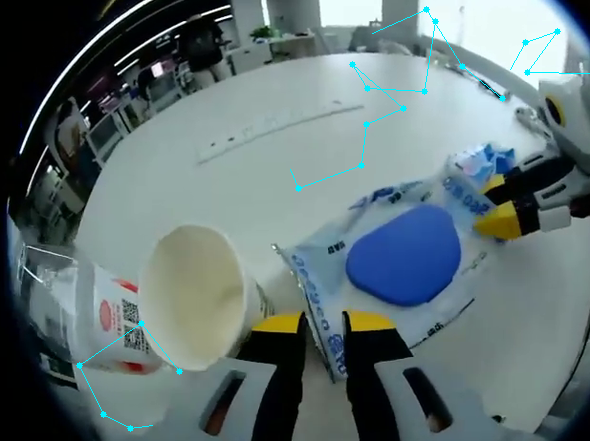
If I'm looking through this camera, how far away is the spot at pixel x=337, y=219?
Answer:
around 6.9 inches
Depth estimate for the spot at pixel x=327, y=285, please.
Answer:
around 5.5 inches
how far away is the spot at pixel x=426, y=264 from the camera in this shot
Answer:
around 5.1 inches
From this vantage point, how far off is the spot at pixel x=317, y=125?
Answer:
around 11.1 inches
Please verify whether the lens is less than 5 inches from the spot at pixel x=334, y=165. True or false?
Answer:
false
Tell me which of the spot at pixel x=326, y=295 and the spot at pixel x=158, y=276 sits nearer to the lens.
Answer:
the spot at pixel x=158, y=276
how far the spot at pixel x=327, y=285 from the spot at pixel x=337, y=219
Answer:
around 2.4 inches
